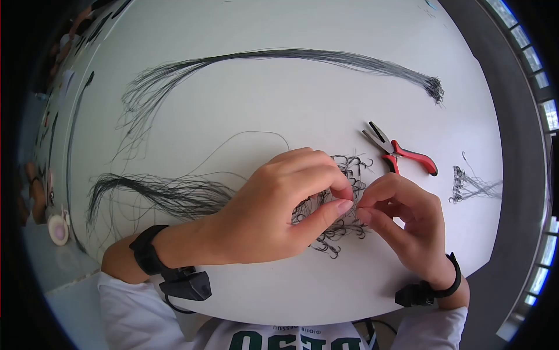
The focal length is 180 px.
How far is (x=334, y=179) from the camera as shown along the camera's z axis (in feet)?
0.421

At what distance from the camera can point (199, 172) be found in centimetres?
18.1

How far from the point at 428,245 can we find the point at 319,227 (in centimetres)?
9.5

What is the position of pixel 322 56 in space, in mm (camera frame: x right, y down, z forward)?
(39, -150, 185)

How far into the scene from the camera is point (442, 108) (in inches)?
7.73

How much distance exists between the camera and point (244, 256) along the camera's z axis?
0.120m

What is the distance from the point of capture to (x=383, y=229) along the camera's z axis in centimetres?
12.8

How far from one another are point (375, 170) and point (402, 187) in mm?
70

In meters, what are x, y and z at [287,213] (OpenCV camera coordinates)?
(-0.002, 0.024, 0.115)

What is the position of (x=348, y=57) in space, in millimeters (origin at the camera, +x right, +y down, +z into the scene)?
(73, -155, 187)

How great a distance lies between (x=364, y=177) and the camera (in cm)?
18.7

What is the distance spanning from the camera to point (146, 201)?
0.570 feet

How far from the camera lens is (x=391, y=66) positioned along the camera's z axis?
0.191m

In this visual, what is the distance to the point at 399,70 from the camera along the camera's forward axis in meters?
0.191

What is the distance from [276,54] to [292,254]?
217mm

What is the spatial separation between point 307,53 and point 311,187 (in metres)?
0.174
